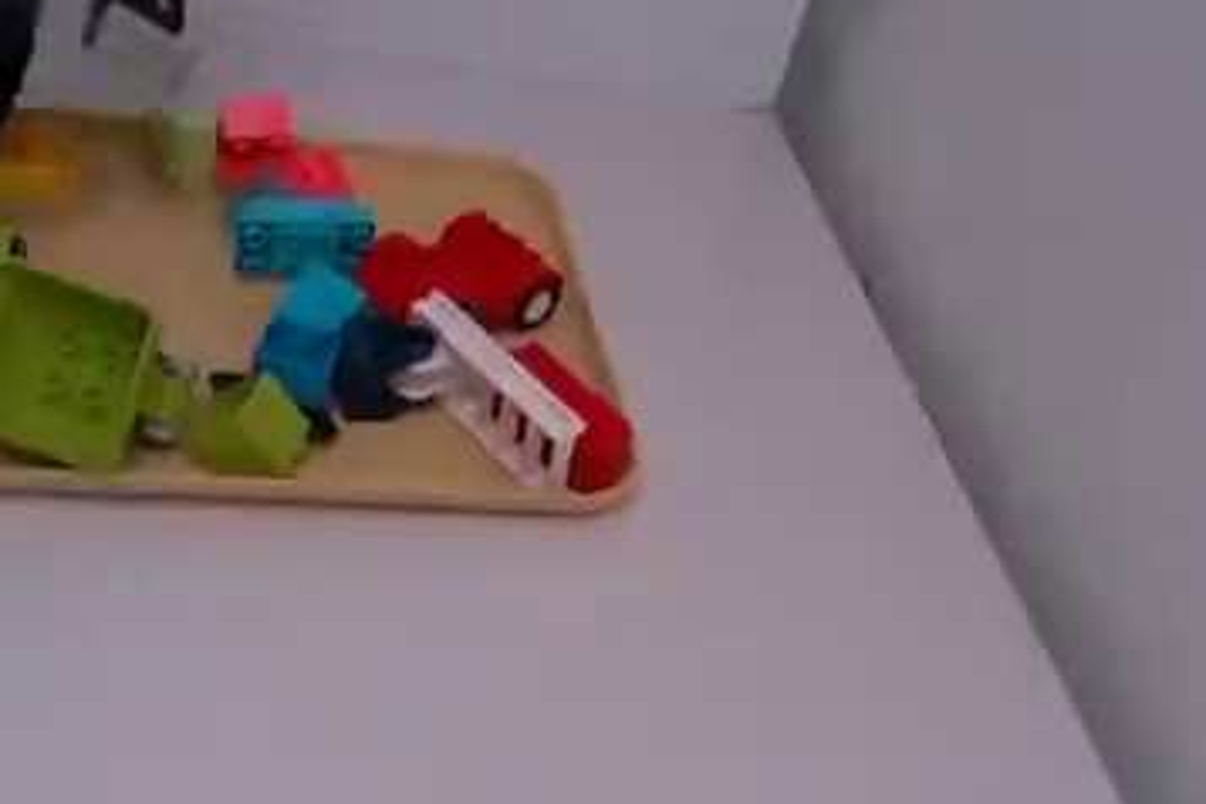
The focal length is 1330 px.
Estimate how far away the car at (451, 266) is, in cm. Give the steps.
True size ~ 9.2 cm
Opposite edges: (369, 255), (563, 282)
Size in the image = sqrt((563 - 369)**2 + (282 - 255)**2) = 196 px
Depth = focal length * true size / size in the image = 1330 * 9.2 / 196 = 62.4 cm
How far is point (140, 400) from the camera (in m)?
0.499
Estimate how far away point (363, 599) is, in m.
0.494
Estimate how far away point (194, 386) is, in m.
0.519
